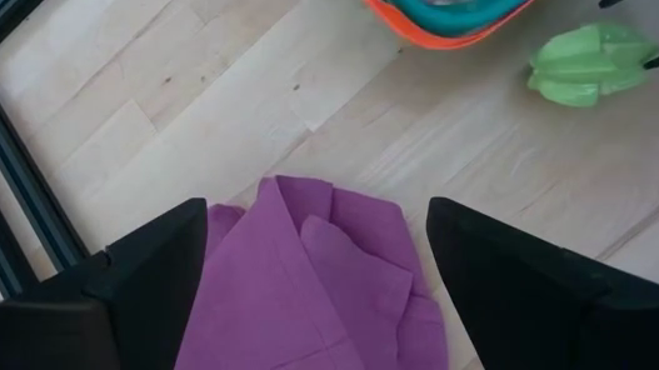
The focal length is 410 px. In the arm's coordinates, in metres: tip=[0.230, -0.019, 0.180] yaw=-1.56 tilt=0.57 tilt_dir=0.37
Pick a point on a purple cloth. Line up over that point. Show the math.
Purple cloth: at (314, 303)
Going straight down, the gripper lands at: (355, 221)
Error right in the picture ≈ -0.021 m
Error up in the picture ≈ -0.046 m
Picture right, in the arm's axes = (cos(yaw), sin(yaw)) = (cos(-1.56), sin(-1.56)) = (0.011, -1.000)
Picture up, in the arm's axes = (-sin(yaw), cos(yaw)) = (1.000, 0.011)
Move = error right × picture right + error up × picture up = -0.021 × (0.011, -1.000) + (-0.046) × (1.000, 0.011) = (-0.046, 0.020) m
New position = tip + move = (0.230, -0.019) + (-0.046, 0.020) = (0.184, 0.001) m
Length of the move = √((-0.046)² + 0.020²) = 0.050 m
Already lined up (within 0.02 m)? 0.050 ≥ 0.02, so no
